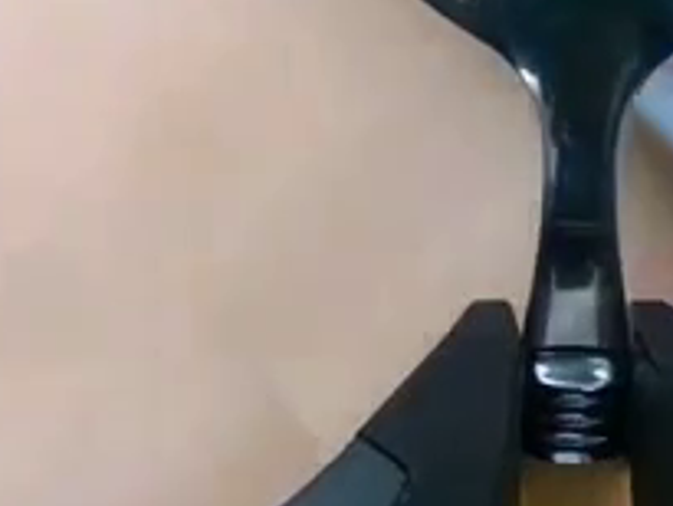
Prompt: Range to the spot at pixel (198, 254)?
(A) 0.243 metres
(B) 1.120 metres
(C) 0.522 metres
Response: (A)

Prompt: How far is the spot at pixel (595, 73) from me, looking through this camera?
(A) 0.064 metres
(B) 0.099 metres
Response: (B)

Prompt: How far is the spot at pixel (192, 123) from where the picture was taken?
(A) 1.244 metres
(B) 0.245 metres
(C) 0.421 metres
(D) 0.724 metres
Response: (B)

